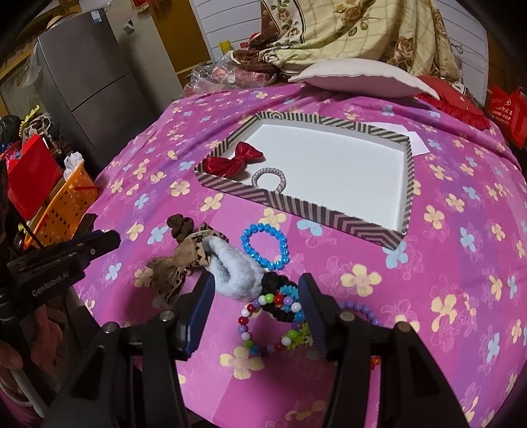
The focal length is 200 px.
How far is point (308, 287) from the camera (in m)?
0.099
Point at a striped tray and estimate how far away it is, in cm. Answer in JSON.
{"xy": [296, 207], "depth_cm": 24.8}
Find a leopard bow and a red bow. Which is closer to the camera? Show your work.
Leopard bow: pixel (178, 263), depth ≈ 20.9 cm
Red bow: pixel (234, 161), depth ≈ 33.2 cm
Comparison: 20.9 < 33.2
Closer: leopard bow
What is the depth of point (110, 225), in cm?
37.1
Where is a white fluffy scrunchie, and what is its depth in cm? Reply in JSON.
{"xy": [234, 270], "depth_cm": 18.9}
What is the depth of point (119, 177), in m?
0.503
